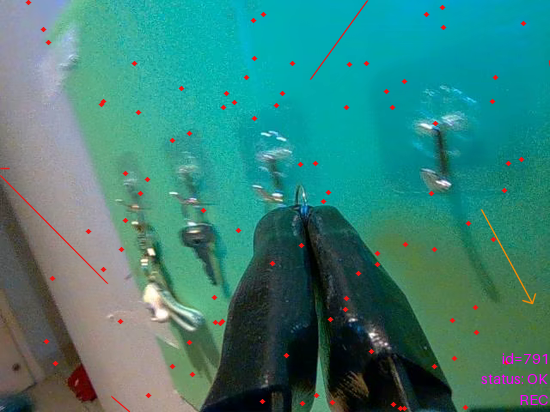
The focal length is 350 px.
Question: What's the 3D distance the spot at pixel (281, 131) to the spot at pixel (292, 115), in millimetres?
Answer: 10 mm

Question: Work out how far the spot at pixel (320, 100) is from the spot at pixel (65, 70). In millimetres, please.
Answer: 294 mm

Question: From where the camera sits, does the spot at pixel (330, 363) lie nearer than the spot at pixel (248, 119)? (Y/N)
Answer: Y

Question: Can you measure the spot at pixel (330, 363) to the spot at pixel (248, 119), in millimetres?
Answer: 128 mm

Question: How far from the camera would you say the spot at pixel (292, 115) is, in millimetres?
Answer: 151 mm

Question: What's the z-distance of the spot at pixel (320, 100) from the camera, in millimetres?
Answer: 139 mm

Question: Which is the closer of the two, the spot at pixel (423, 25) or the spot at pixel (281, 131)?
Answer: The spot at pixel (423, 25)

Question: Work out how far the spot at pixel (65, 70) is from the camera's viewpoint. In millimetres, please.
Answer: 323 mm

